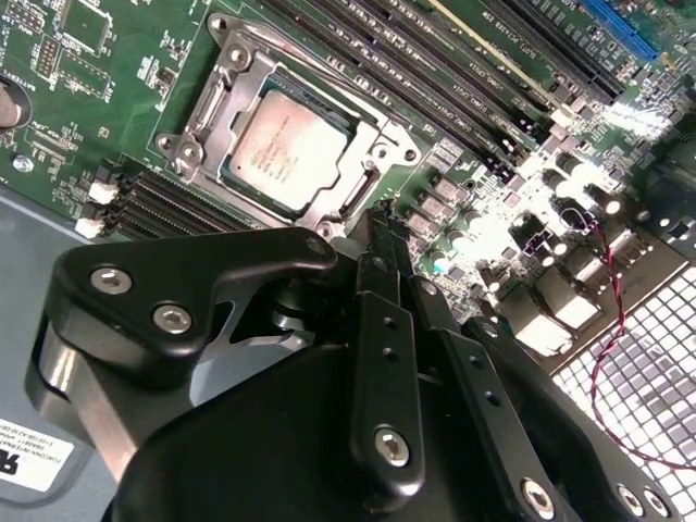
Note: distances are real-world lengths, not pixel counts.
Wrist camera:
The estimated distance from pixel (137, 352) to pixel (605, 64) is 20cm.
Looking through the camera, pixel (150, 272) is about 8cm away.
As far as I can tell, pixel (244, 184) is 20cm from the camera.
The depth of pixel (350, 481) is 6cm.
